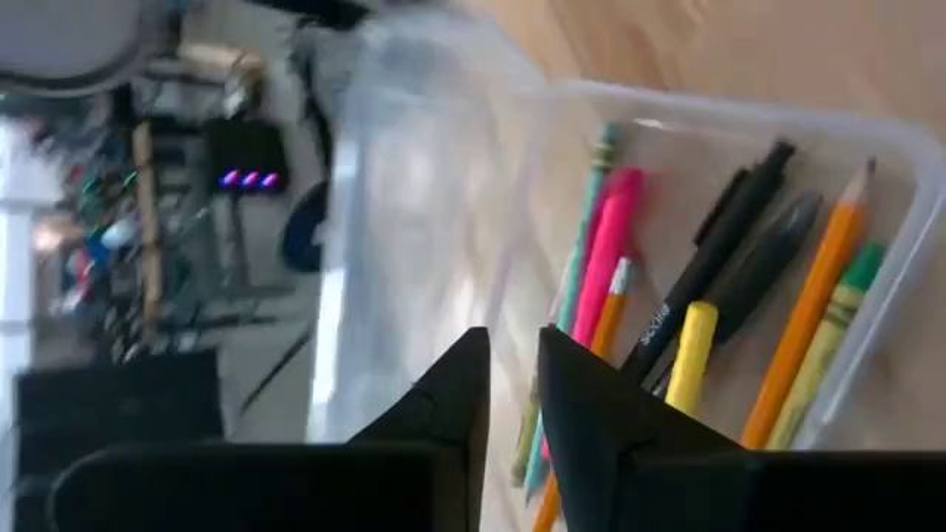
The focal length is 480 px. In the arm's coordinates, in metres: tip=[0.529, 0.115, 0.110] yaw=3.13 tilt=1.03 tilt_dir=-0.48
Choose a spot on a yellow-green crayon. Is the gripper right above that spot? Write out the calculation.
Yellow-green crayon: pixel (852, 287)
Spot straight below the gripper: (707, 335)
Error right in the image ≈ 0.035 m
Error up in the image ≈ 0.015 m
Image right, in the arm's axes = (cos(yaw), sin(yaw)) = (cos(3.13), sin(3.13)) = (-1.000, 0.012)
Image up, in the arm's axes = (-sin(yaw), cos(yaw)) = (-0.012, -1.000)
Move = error right * image right + error up * image up = 0.035 * (-1.000, 0.012) + 0.015 * (-0.012, -1.000) = (-0.035, -0.015) m
Target = tip + move = (0.529, 0.115) + (-0.035, -0.015) = (0.494, 0.100) m
Distance to move = sqrt((-0.035)^2 + (-0.015)^2) = 0.038 m
Lined up (within 0.02 m)? 0.038 >= 0.02, so no
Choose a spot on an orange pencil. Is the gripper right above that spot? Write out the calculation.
Orange pencil: pixel (849, 216)
Spot straight below the gripper: (707, 335)
Error right in the image ≈ 0.035 m
Error up in the image ≈ 0.034 m
Image right, in the arm's axes = (cos(yaw), sin(yaw)) = (cos(3.13), sin(3.13)) = (-1.000, 0.012)
Image up, in the arm's axes = (-sin(yaw), cos(yaw)) = (-0.012, -1.000)
Move = error right * image right + error up * image up = 0.035 * (-1.000, 0.012) + 0.034 * (-0.012, -1.000) = (-0.035, -0.034) m
Target = tip + move = (0.529, 0.115) + (-0.035, -0.034) = (0.494, 0.081) m
Distance to move = sqrt((-0.035)^2 + (-0.034)^2) = 0.049 m
Lined up (within 0.02 m)? 0.049 >= 0.02, so no
